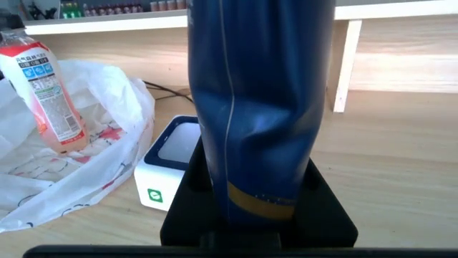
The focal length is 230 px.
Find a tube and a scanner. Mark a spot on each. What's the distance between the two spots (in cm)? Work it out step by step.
Tube: at (262, 108), depth ≈ 5.1 cm
Scanner: at (172, 168), depth ≈ 24.4 cm
Gap in the image plane ≈ 8.0 cm
Depth gap = 24.4 − 5.1 = 19.3 cm
Straight-line distance = √(gap in the image plane² + depth gap²) = √(8.0² + 19.3²) = 20.9 cm
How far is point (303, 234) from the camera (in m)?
0.065
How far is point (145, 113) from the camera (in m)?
0.378
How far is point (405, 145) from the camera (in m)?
0.330
